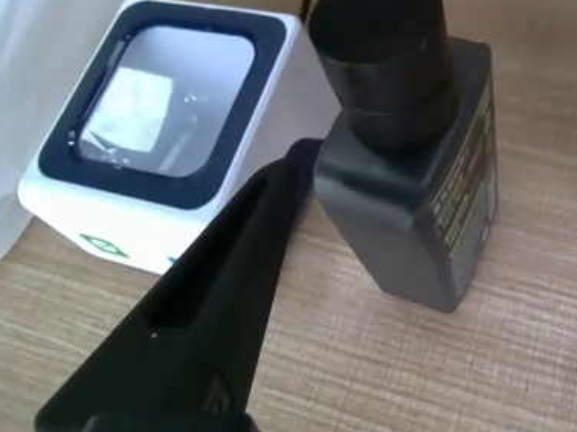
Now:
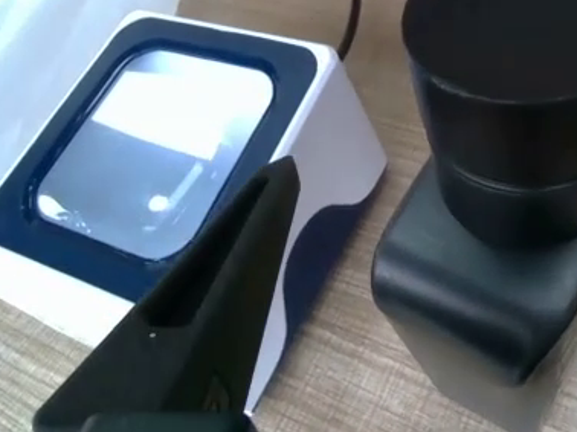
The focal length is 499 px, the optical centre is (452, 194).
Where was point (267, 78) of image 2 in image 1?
[249, 43]
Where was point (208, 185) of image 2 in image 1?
[212, 124]
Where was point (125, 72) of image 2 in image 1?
[133, 45]
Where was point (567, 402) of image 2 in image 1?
[489, 265]
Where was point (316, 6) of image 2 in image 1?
out of view
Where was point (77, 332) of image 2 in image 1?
[119, 240]
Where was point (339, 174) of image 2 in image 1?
[307, 117]
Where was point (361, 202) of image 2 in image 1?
[327, 137]
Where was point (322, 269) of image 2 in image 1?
[302, 187]
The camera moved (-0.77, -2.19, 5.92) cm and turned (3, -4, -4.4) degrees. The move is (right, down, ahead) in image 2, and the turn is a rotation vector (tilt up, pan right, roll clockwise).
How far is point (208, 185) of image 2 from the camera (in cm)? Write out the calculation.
In image 1: (212, 124)
Lens distortion: small
Corrected for the turn = (212, 124) rotated by (-3, 4, 4.4) degrees = (260, 136)
Parallax in x = 260 - 208 = 52 px
Pixels from centre = 260 - 452 = -192 px
Depth = (focal length * move right - pixels from centre * move ahead) / parallax = (499 * (-0.77) - (-192) * 5.92) / 52 = (-384.23 - (-1136.64)) / 52 = 752.41 / 52 = 14.5 cm
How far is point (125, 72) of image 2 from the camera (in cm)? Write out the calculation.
In image 1: (133, 45)
Lens distortion: small
Corrected for the turn = (133, 45) rotated by (-3, 4, 4.4) degrees = (195, 57)
Parallax in x = 195 - 125 = 70 px
Pixels from centre = 195 - 452 = -257 px
Depth = (focal length * move right - pixels from centre * move ahead) / parallax = (499 * (-0.77) - (-257) * 5.92) / 70 = (-384.23 - (-1521.44)) / 70 = 1137.21 / 70 = 16.2 cm
